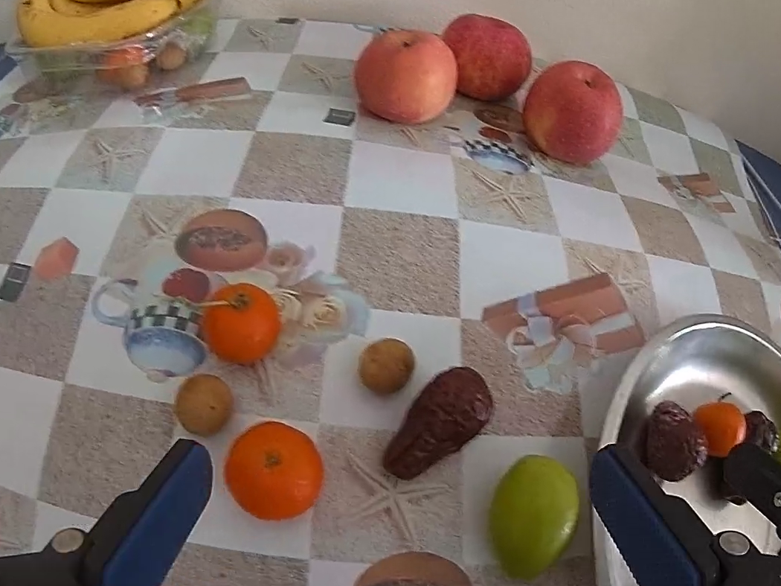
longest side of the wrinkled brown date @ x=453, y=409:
2.1 inches.
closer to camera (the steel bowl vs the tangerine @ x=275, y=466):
The tangerine.
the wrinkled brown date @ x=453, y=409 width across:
1.1 inches.
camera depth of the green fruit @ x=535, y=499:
6.4 inches.
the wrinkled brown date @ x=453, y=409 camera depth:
7.1 inches.
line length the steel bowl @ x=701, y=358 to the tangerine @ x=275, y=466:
9.7 inches.
